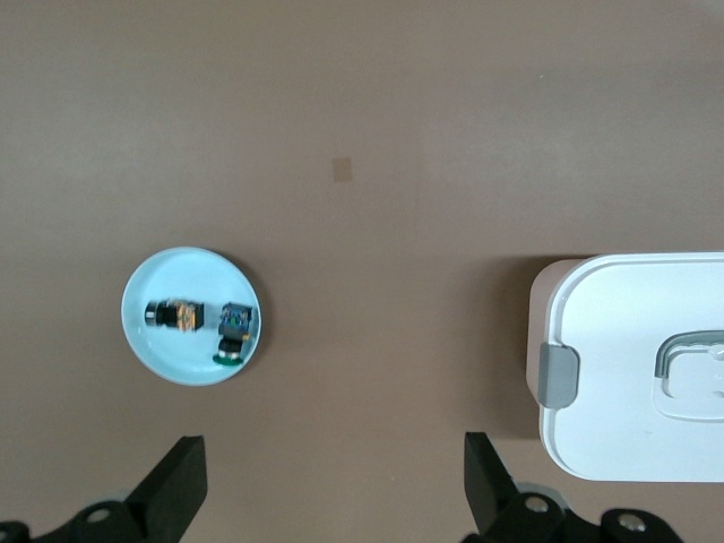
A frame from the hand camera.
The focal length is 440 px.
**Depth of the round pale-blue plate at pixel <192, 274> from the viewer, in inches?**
It's 22.8 in away.

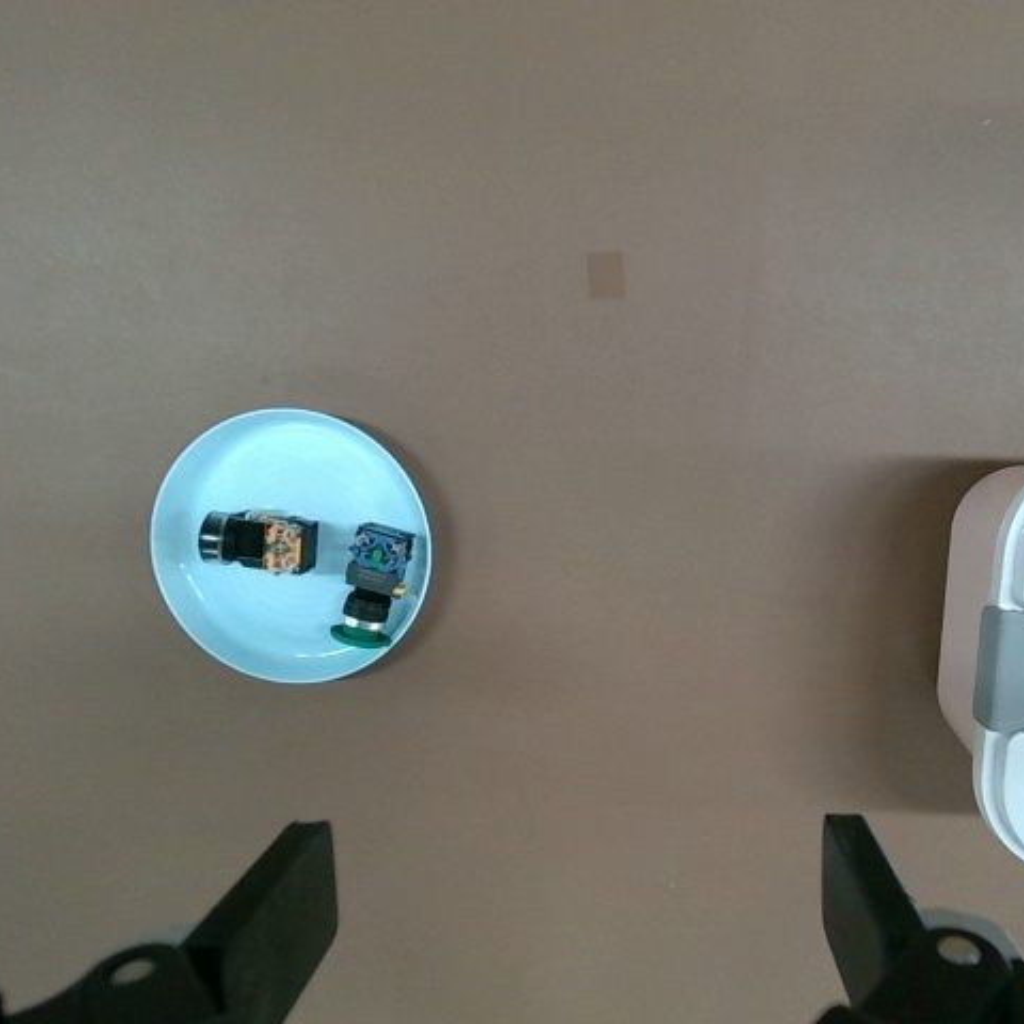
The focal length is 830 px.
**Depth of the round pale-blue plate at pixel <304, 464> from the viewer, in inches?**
It's 21.8 in away.

